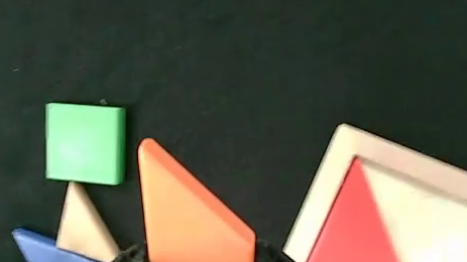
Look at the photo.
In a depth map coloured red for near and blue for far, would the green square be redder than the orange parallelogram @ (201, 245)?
no
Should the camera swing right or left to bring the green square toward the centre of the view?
left
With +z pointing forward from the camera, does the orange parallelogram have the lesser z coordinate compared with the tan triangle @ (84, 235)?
yes
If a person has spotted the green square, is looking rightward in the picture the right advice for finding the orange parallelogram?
yes
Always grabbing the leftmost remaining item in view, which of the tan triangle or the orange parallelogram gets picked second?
the orange parallelogram
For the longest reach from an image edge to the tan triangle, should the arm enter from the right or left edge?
right
